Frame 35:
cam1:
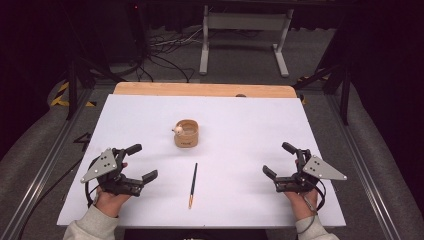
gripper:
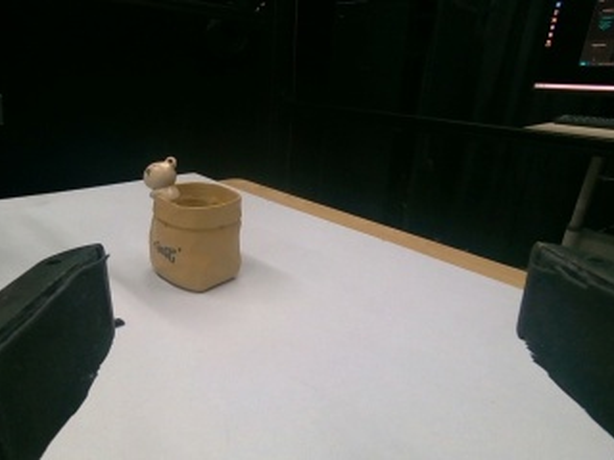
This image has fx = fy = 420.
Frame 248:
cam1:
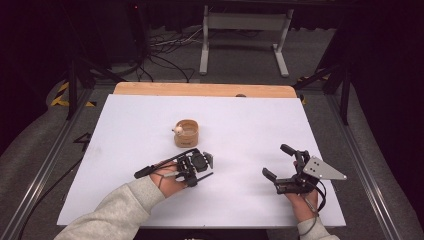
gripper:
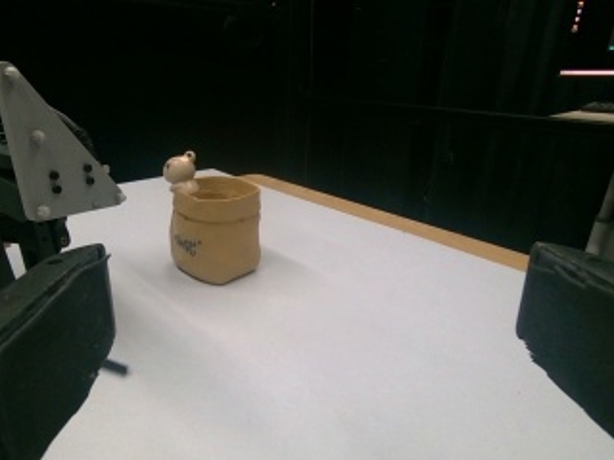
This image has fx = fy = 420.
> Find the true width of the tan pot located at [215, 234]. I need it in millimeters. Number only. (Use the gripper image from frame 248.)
76
